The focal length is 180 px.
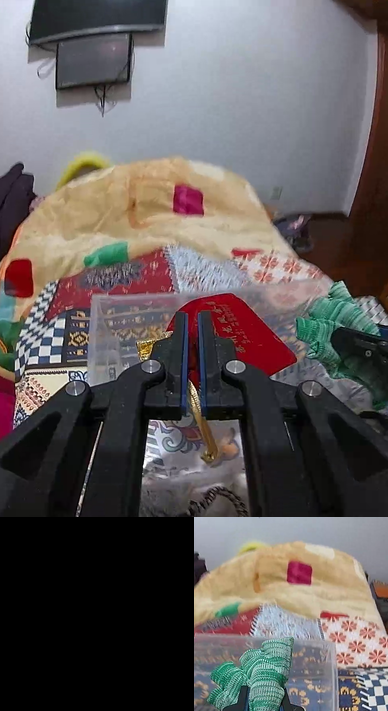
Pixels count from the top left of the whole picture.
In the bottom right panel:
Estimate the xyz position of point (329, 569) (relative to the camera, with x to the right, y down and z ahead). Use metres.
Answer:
(0.141, -0.163, 0.616)

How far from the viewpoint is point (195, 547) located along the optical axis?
1340 mm

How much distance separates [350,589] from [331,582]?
0.232ft

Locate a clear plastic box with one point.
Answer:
[326,660]

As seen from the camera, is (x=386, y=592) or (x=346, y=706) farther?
(x=386, y=592)

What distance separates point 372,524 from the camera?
1.181 metres

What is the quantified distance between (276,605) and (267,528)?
1.049 m

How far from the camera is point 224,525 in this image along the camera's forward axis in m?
1.246

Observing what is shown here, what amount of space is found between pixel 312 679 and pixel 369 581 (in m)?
1.453

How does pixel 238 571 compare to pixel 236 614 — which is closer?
pixel 236 614

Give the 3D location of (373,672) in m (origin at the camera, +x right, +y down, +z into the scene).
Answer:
(0.139, 0.088, 0.258)

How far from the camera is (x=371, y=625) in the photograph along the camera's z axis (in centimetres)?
43.0

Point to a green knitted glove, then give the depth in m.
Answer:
[263,677], 0.105 m

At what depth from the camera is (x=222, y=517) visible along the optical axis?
1.206 meters

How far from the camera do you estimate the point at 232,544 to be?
134.8cm

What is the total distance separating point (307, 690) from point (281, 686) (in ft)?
0.439

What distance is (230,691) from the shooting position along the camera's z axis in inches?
4.37

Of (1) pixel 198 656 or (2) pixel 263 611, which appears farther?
(2) pixel 263 611

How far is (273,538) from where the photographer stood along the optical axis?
4.334 ft
